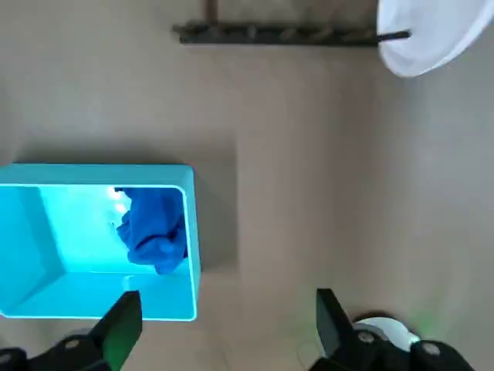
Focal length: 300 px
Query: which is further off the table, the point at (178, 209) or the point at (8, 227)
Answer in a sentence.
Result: It's the point at (8, 227).
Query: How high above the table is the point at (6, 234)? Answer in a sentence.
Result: It's 59 millimetres up.
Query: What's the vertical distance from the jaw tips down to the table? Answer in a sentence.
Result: The tips are 328 millimetres up.
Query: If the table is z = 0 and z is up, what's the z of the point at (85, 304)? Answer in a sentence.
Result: Its height is 76 millimetres.
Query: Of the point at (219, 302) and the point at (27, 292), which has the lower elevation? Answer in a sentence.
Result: It's the point at (219, 302).
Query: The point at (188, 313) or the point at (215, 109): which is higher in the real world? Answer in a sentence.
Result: It's the point at (188, 313).
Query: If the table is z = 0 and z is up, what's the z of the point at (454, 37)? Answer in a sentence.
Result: It's 159 millimetres up.
